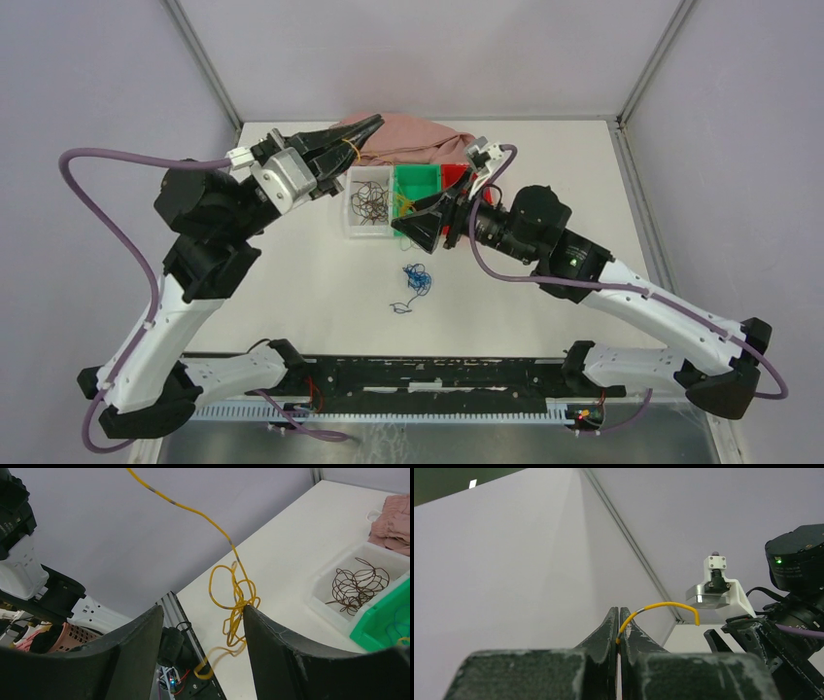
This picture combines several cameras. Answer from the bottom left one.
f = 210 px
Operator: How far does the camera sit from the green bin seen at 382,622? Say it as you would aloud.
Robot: four hundred thirteen millimetres
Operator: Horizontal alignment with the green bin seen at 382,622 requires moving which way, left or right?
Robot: right
